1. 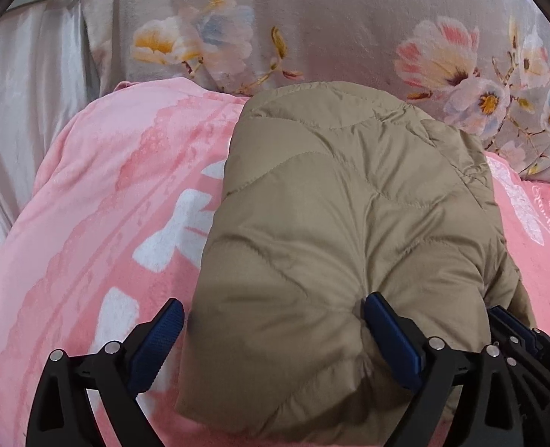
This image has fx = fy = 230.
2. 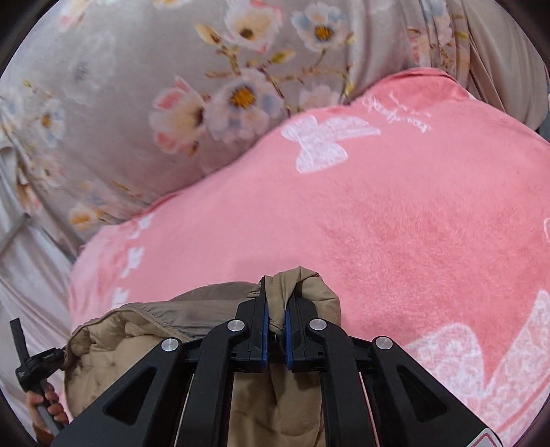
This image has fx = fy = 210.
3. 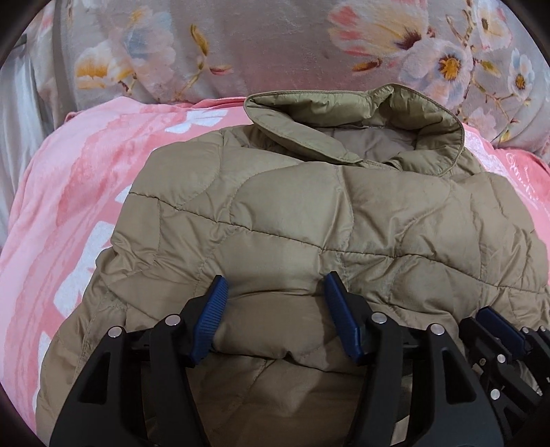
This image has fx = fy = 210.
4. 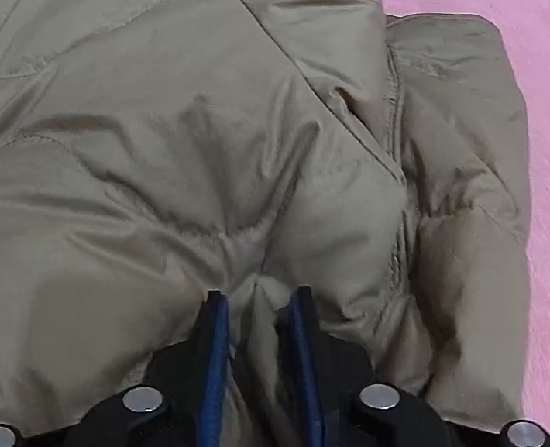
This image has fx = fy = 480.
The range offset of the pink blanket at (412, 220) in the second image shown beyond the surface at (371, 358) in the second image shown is 6.1 inches.
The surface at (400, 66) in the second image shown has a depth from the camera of 16.8 inches.
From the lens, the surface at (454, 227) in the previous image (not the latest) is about 3.9 inches away.
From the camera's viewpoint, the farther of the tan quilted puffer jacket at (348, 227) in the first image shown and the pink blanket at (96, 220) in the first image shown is the pink blanket.
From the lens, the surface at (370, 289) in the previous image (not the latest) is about 4.0 inches away.
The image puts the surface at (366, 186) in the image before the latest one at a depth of 5.3 inches.
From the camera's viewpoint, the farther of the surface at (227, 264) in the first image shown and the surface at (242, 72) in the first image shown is the surface at (242, 72) in the first image shown.
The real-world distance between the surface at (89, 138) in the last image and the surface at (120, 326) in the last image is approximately 2.0 inches.
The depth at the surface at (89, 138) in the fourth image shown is 4.7 inches.
